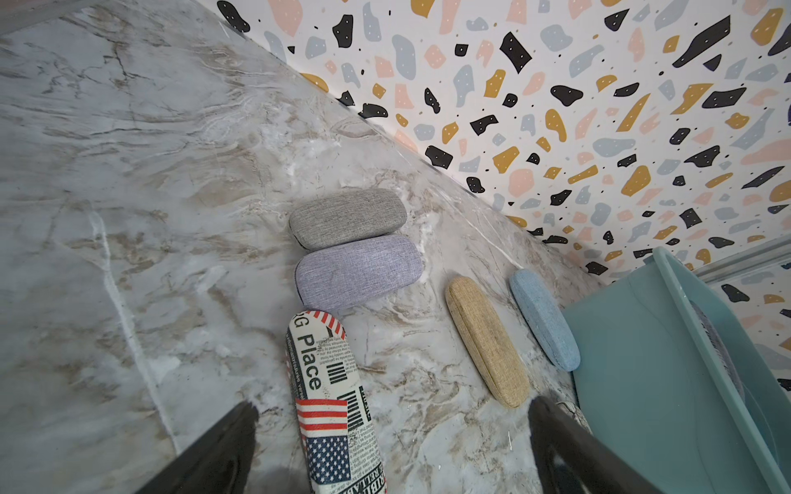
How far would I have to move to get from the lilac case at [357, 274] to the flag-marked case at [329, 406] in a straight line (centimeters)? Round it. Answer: 12 cm
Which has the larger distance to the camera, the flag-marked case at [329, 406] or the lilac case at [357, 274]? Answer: the lilac case
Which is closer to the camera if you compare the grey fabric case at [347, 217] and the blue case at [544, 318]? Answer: the grey fabric case
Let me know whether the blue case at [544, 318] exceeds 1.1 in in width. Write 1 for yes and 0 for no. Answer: 1
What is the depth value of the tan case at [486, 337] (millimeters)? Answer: 341 mm
